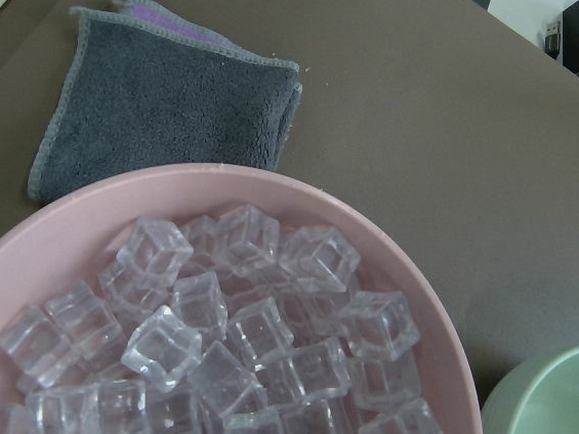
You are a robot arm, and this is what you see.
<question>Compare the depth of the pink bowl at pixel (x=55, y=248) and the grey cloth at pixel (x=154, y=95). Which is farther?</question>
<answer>The grey cloth.</answer>
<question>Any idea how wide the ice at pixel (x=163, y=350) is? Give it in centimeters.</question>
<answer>Approximately 2.8cm.</answer>
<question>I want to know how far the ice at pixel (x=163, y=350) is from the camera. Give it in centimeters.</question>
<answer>Approximately 20.3cm.</answer>
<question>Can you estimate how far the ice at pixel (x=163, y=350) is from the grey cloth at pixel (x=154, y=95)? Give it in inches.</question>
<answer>Approximately 5.6in.</answer>
